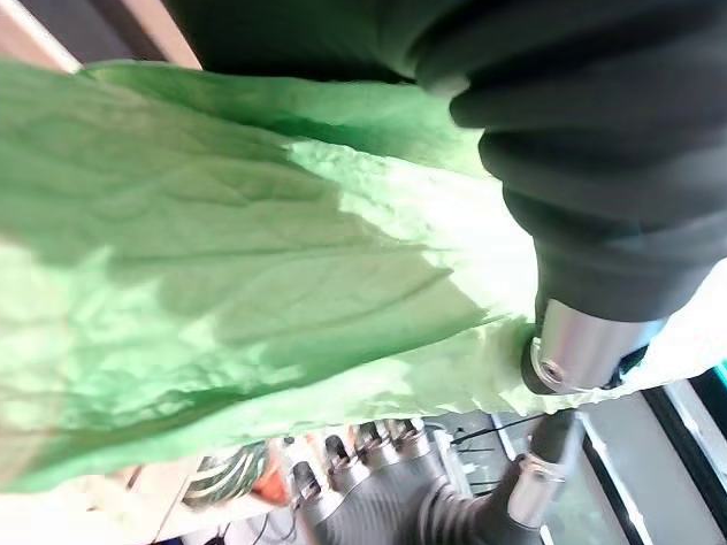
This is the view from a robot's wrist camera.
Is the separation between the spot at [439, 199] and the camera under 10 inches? yes
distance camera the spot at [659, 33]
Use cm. 3.8 centimeters
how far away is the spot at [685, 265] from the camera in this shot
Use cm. 5.7 centimeters
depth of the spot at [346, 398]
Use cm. 9.8 centimeters
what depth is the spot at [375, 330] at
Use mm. 98 millimeters
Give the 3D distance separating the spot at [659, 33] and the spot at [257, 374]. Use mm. 97 millimeters
